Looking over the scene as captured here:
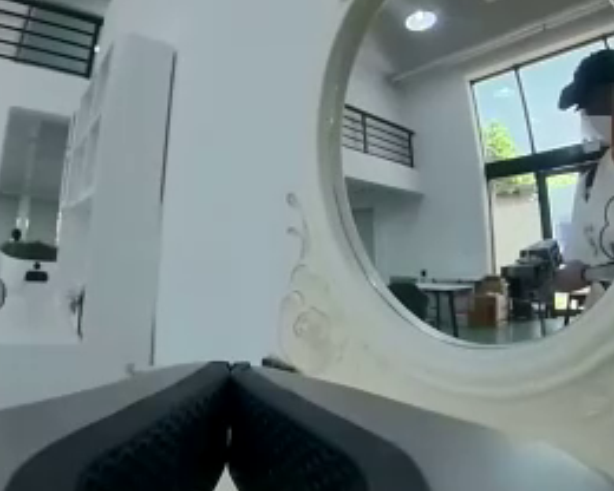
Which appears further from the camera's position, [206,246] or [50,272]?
[50,272]

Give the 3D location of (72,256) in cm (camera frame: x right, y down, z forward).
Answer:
(-111.5, 8.6, 148.4)

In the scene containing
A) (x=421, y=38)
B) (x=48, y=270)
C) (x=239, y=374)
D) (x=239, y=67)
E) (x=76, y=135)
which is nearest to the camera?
(x=239, y=374)

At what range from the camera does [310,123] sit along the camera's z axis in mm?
589

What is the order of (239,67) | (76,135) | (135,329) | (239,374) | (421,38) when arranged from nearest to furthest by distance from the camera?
(239,374) < (421,38) < (239,67) < (135,329) < (76,135)

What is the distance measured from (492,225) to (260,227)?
43.6 cm

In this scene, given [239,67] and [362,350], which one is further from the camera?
[239,67]

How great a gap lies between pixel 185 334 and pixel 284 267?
490 mm

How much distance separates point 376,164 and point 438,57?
181mm

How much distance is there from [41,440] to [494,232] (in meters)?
0.463

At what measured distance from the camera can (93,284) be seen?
1.008 m

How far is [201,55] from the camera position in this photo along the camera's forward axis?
3.283 ft

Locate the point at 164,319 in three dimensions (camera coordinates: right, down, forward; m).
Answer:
(-0.452, 0.253, 1.096)

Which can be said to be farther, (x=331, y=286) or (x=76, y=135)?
(x=76, y=135)

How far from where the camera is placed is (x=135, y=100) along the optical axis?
1095 mm

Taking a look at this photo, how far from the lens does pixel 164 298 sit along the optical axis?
1101 millimetres

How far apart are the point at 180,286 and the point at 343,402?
99.5cm

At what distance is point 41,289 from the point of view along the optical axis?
78.45 inches

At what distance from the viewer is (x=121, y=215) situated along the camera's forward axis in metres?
1.071

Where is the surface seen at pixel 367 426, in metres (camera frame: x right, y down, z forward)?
(0.016, 0.045, 0.087)

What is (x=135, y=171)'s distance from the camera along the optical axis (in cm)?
110.3

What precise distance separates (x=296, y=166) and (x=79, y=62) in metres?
3.653

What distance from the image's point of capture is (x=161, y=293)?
3.689 feet
